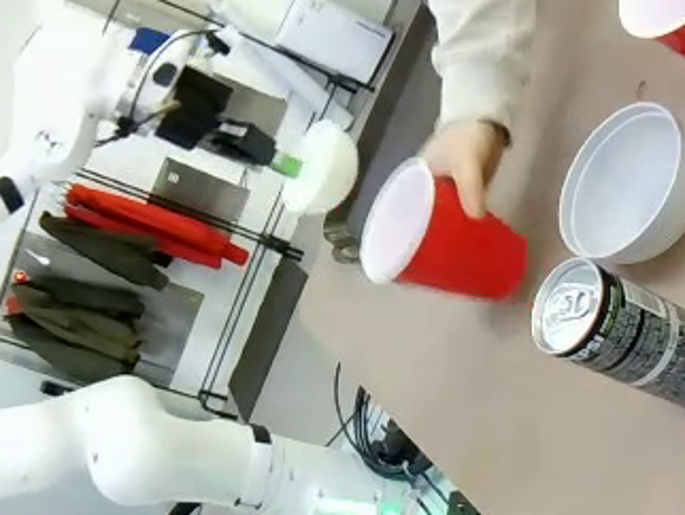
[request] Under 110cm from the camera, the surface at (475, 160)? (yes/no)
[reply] Yes.
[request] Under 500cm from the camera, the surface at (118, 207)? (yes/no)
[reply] Yes.
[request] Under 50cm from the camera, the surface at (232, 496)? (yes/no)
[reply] No.
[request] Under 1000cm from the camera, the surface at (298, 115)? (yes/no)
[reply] Yes.
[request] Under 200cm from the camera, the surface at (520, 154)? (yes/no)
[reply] Yes.
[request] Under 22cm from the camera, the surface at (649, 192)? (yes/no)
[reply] No.
